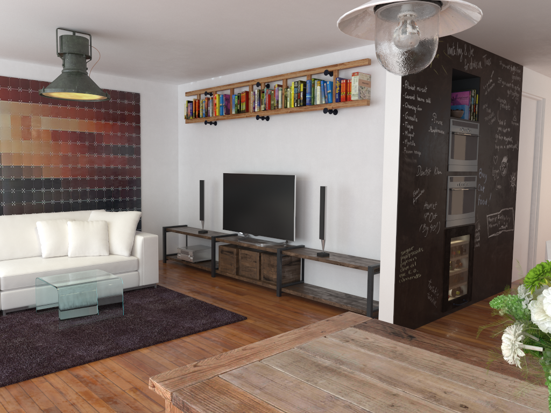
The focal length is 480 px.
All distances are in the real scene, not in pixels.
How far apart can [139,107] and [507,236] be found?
486cm

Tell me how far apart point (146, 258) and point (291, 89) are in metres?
2.36

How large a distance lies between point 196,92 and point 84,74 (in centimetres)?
228

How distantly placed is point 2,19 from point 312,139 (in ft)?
9.70

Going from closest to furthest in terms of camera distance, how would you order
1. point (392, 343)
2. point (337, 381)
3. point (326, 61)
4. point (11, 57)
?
point (337, 381), point (392, 343), point (326, 61), point (11, 57)

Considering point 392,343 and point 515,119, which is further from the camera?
point 515,119

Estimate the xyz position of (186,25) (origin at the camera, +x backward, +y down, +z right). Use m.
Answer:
(-3.93, -1.49, -0.73)

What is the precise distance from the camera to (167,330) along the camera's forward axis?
3.86 meters

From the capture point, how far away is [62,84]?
3.93 m

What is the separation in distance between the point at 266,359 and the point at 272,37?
3386mm

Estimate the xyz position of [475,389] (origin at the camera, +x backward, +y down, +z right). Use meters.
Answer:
(-1.35, 0.52, 0.57)

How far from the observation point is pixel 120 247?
16.4 feet

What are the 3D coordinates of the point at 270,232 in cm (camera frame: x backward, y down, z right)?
(-530, 29, -5)

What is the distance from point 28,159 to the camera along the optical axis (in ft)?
18.2

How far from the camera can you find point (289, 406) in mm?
1242

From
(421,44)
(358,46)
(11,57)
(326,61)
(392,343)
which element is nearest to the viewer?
(421,44)

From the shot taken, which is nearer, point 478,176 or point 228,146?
point 478,176

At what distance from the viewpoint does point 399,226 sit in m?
3.76

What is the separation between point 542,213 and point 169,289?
4.73 meters

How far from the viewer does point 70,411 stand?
2626mm

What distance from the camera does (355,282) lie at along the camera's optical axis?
473 cm

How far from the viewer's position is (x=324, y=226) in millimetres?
4651

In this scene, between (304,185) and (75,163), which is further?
(75,163)
